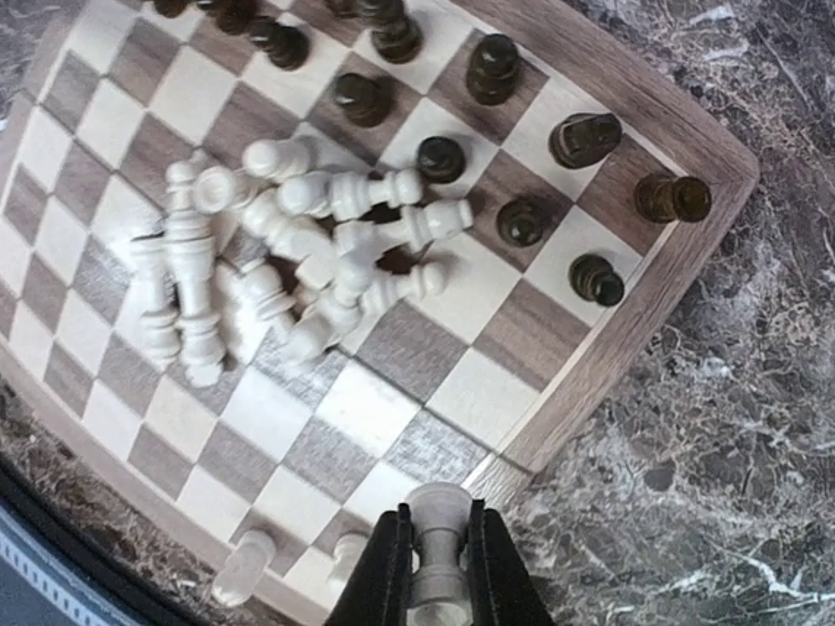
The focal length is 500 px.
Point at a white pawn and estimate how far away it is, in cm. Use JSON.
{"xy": [426, 281], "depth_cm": 15.8}
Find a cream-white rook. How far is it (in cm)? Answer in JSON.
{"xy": [160, 318], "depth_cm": 16.4}
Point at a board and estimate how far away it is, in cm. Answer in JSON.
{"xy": [465, 385], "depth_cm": 17.3}
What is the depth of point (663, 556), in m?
0.21
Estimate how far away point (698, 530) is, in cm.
20.4
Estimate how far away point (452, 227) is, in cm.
15.3
